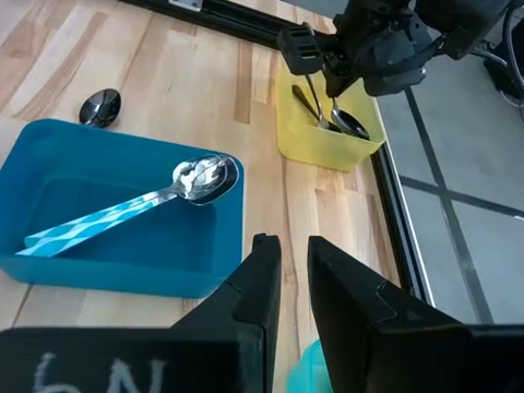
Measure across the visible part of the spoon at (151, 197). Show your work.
Real size ≈ 18.3 cm
Edges: (25, 240), (237, 168)
Apparent size = sqrt((237 - 25)^2 + (240 - 168)^2) = 224 px
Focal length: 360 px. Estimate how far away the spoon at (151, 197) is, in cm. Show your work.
Depth = focal length * real size / apparent size = 360 * 18.3 / 224 = 29.4 cm
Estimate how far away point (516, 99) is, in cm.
303.8
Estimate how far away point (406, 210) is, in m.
0.462
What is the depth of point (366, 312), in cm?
6.3
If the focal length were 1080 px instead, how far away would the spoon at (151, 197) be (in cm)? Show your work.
Depth = focal length * real size / apparent size = 1080 * 18.3 / 224 = 88.2 cm
